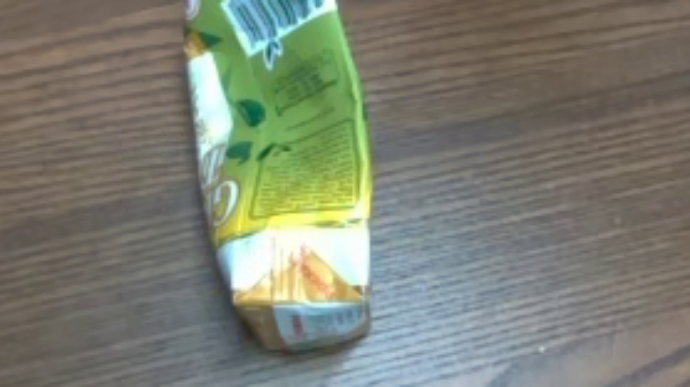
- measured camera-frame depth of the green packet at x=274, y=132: 24.0 centimetres
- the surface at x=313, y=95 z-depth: 23.8 centimetres
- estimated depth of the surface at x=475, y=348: 27.0 centimetres
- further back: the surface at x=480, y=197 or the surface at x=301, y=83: The surface at x=480, y=197
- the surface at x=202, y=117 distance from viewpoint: 25.7 centimetres
